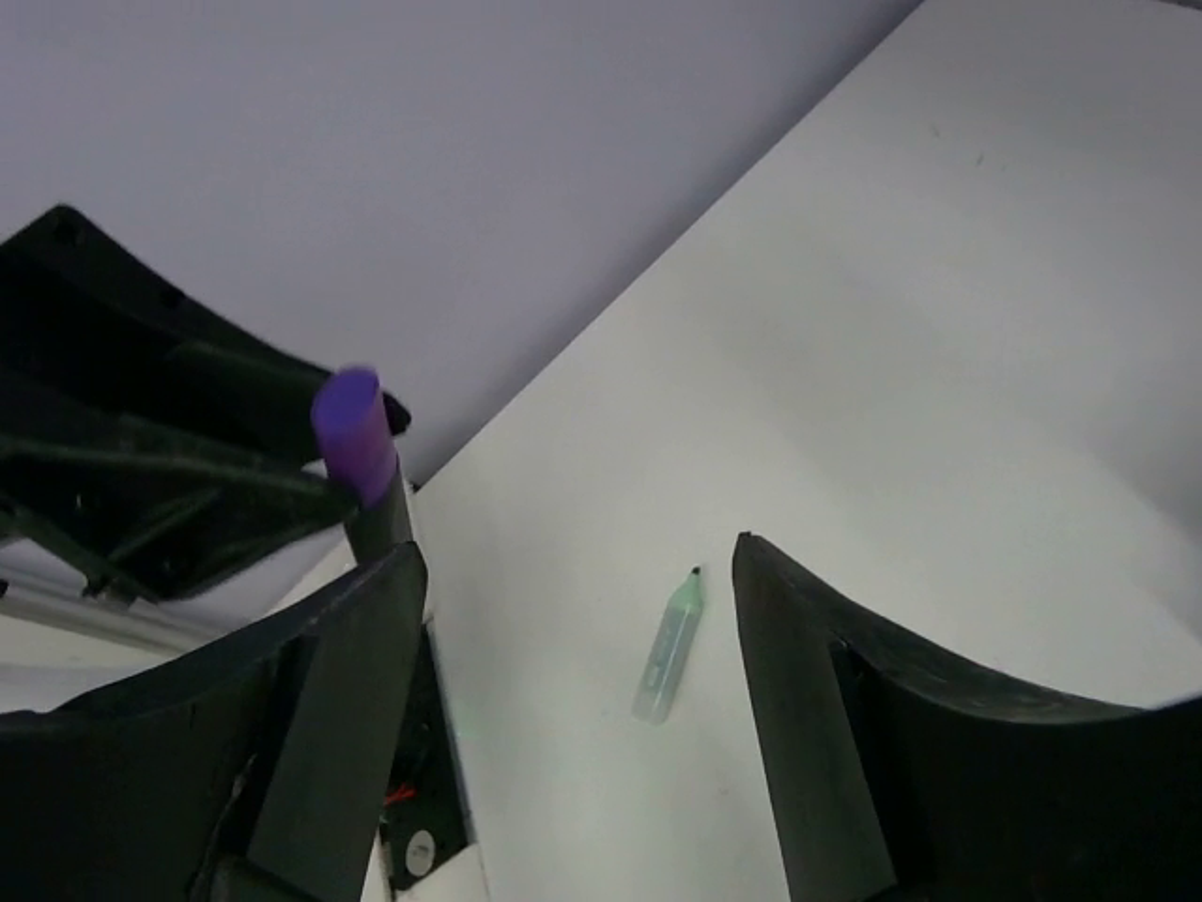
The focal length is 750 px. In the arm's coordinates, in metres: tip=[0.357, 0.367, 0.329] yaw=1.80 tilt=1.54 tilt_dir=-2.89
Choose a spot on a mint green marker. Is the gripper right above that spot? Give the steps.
Mint green marker: pixel (678, 628)
Where the gripper would land: (977, 810)
Gap right in the picture ≈ -0.145 m
Gap up in the picture ≈ 0.127 m
Picture right, in the arm's axes = (cos(yaw), sin(yaw)) = (cos(1.80), sin(1.80)) = (-0.227, 0.974)
Picture up, in the arm's axes = (-sin(yaw), cos(yaw)) = (-0.974, -0.227)
Move = gap right × picture right + gap up × picture up = -0.145 × (-0.227, 0.974) + 0.127 × (-0.974, -0.227) = (-0.091, -0.170) m
Target = tip + move = (0.357, 0.367) + (-0.091, -0.170) = (0.266, 0.197) m
Distance to move = √((-0.091)² + (-0.170)²) = 0.193 m
Lined up (within 0.02 m)? 0.193 ≥ 0.02, so no
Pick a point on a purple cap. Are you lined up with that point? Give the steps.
Purple cap: pixel (348, 418)
Where the gripper would land: (977, 810)
Gap right in the picture ≈ -0.057 m
Gap up in the picture ≈ 0.049 m
Picture right, in the arm's axes = (cos(yaw), sin(yaw)) = (cos(1.80), sin(1.80)) = (-0.227, 0.974)
Picture up, in the arm's axes = (-sin(yaw), cos(yaw)) = (-0.974, -0.227)
Move = gap right × picture right + gap up × picture up = -0.057 × (-0.227, 0.974) + 0.049 × (-0.974, -0.227) = (-0.035, -0.067) m
Target = tip + move = (0.357, 0.367) + (-0.035, -0.067) = (0.322, 0.300) m
Distance to move = √((-0.035)² + (-0.067)²) = 0.076 m
Lined up (within 0.02 m)? 0.076 ≥ 0.02, so no
